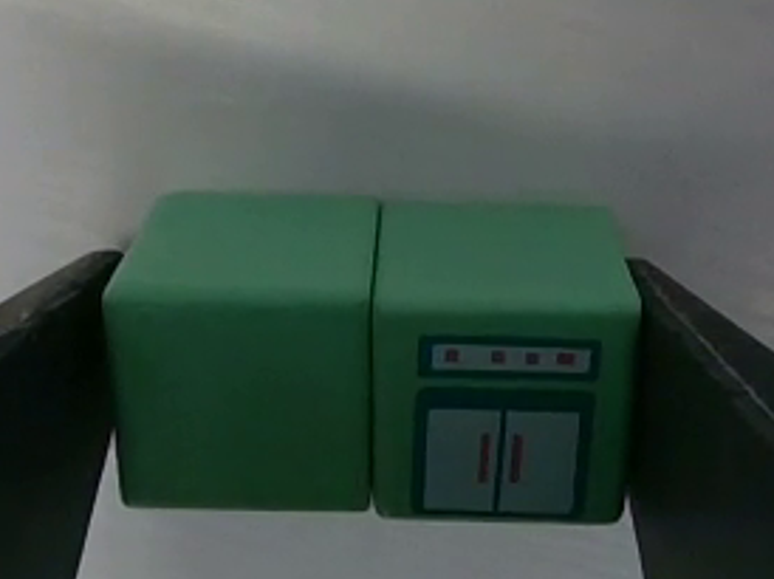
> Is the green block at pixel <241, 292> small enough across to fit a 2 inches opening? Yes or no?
yes
